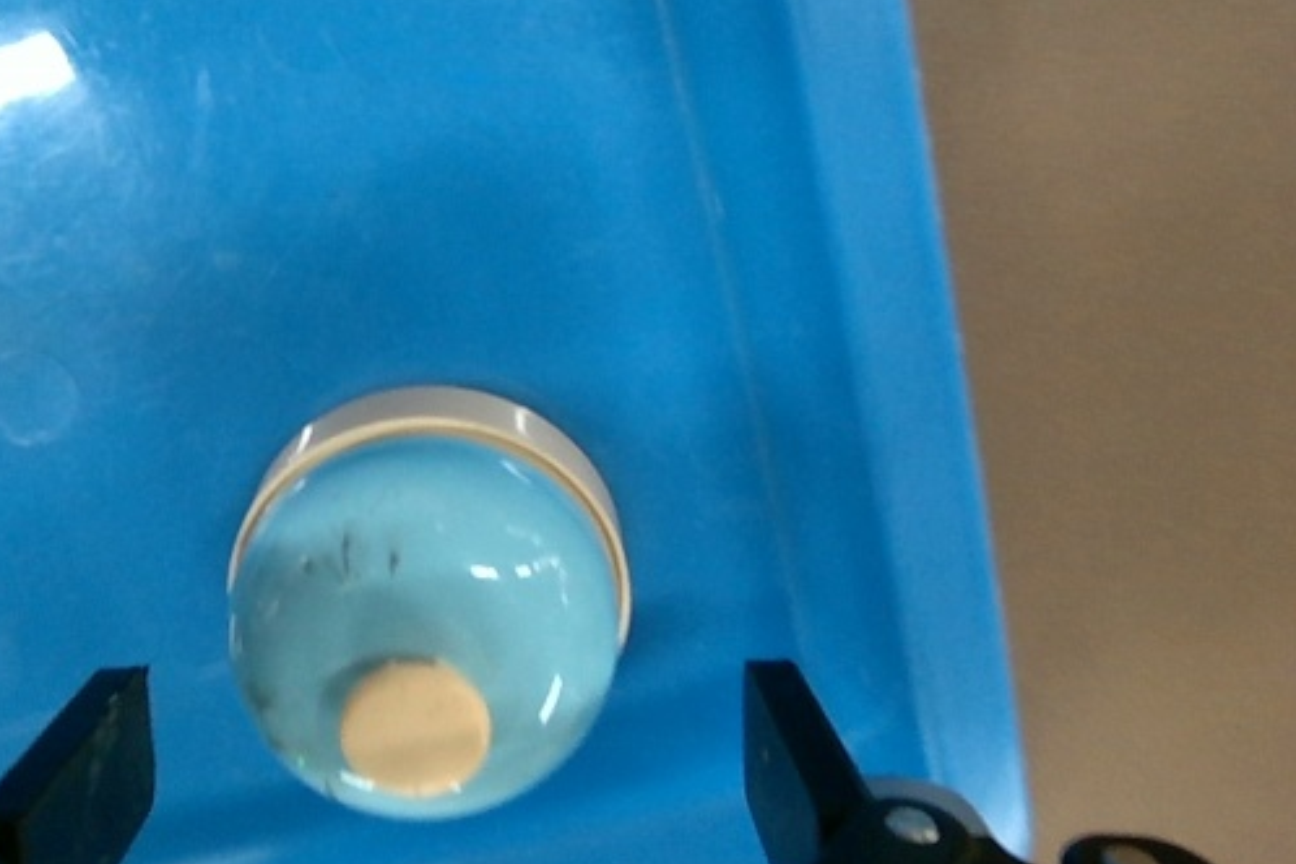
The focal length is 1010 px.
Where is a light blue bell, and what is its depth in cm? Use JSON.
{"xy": [430, 599], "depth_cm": 13.9}
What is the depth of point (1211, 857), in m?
0.19
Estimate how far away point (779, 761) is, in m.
0.13
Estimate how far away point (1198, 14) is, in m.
0.15
